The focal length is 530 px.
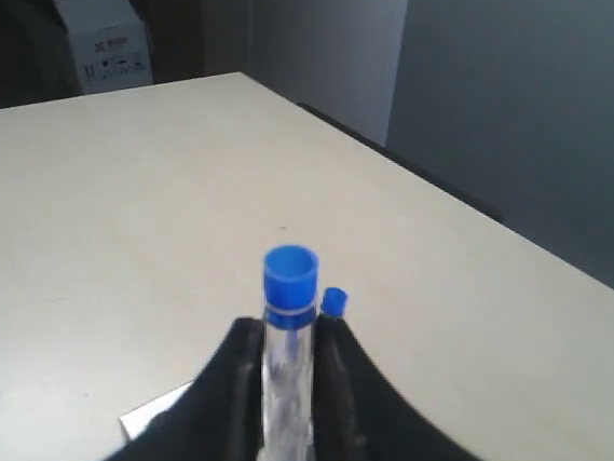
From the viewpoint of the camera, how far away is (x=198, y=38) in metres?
1.735

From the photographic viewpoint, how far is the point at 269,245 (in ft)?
1.591

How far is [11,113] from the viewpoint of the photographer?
0.669 metres

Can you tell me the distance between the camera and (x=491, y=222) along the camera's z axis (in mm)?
548

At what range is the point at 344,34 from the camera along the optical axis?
3.728ft

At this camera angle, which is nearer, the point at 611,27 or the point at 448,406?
the point at 448,406

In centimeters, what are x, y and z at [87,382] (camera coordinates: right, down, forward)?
(-14.3, 9.9, 34.9)

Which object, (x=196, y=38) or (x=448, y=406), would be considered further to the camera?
(x=196, y=38)

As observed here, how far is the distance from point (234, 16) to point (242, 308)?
1.319 metres

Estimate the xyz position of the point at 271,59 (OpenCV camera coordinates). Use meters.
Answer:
(-0.096, -0.462, 1.426)

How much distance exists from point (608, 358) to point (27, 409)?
0.402 metres

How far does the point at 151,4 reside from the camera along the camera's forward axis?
5.171 ft

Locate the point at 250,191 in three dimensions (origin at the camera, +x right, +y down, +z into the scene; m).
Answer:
(-0.059, -0.041, 0.559)

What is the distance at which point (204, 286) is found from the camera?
0.433m

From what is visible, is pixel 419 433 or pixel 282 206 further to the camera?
pixel 282 206

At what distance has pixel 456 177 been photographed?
3.199ft

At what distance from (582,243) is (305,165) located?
1.501ft

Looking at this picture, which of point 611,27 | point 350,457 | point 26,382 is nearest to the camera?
point 350,457

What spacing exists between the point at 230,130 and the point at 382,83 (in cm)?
49.6

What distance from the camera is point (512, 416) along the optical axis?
35.7cm

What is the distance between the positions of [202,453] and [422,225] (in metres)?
0.485

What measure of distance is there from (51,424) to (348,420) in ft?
1.001

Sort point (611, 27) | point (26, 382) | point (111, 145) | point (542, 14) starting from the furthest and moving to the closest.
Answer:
point (542, 14) > point (611, 27) > point (111, 145) > point (26, 382)
